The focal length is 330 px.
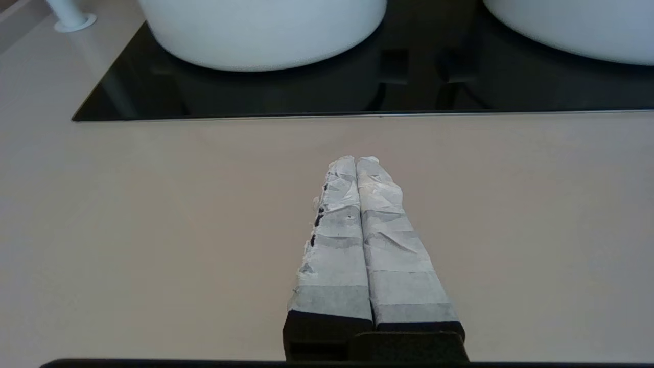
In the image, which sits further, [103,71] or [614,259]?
[103,71]

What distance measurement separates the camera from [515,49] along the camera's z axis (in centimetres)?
39.1

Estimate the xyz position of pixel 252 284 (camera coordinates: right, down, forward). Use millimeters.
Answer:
(-53, 68, 234)

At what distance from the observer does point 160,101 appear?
364 mm

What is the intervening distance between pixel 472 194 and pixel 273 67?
0.254m

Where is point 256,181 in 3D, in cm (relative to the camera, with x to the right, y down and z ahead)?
(-6.2, -0.6, 29.0)

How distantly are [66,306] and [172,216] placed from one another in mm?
91

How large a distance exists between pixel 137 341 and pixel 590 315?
29.3cm

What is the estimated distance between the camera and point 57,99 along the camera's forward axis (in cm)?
38.1

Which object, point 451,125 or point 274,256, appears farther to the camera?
point 451,125

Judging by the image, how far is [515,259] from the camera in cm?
23.6

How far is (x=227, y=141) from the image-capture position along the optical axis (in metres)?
0.322

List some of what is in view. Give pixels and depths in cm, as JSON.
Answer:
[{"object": "beige counter", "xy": [153, 230], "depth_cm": 26.6}]

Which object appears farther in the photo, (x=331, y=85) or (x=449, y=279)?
(x=331, y=85)

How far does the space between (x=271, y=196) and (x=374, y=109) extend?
14.1cm

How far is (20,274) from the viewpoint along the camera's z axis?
0.248 metres

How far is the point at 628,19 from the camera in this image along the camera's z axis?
13.18 inches

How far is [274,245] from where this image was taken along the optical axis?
25.1 cm
